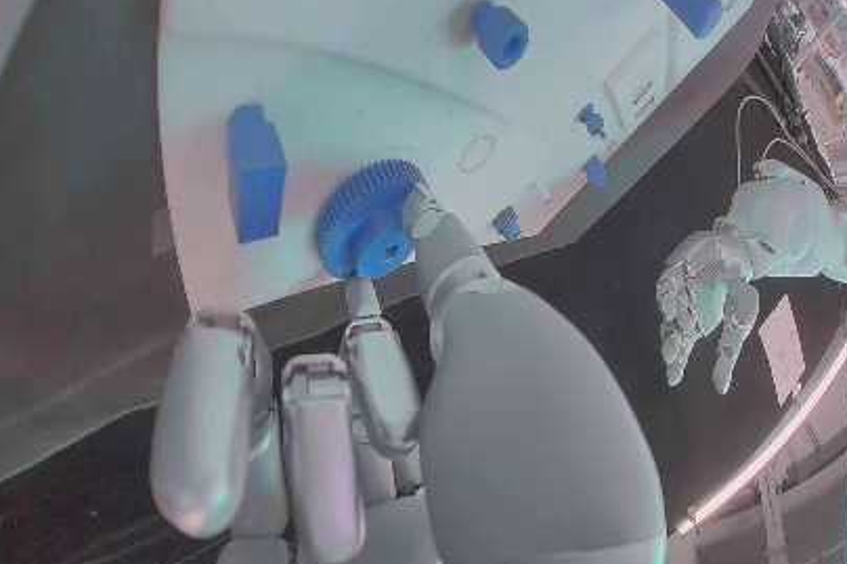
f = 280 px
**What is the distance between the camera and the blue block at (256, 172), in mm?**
I'd estimate 55 millimetres.

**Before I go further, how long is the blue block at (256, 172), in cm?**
Around 3.1 centimetres, longest side.

